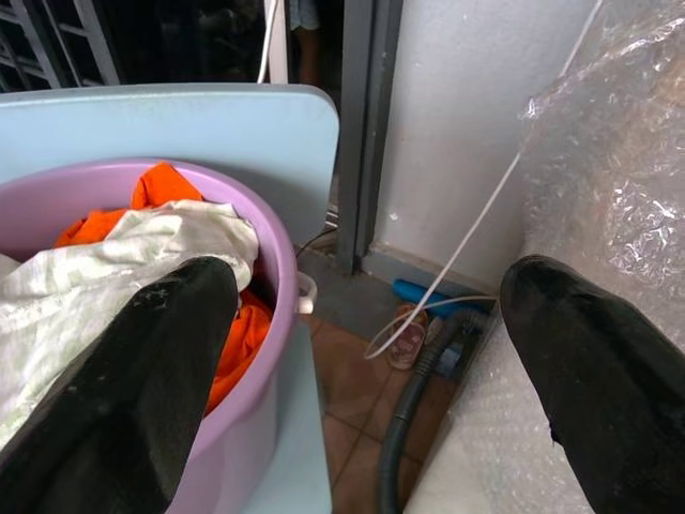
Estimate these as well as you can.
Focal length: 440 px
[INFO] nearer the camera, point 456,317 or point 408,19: point 408,19
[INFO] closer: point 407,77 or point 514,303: point 514,303
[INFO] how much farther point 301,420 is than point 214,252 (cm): 17.8
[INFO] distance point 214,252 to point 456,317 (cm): 68.5
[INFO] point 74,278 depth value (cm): 33.8
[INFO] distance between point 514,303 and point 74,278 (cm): 34.6
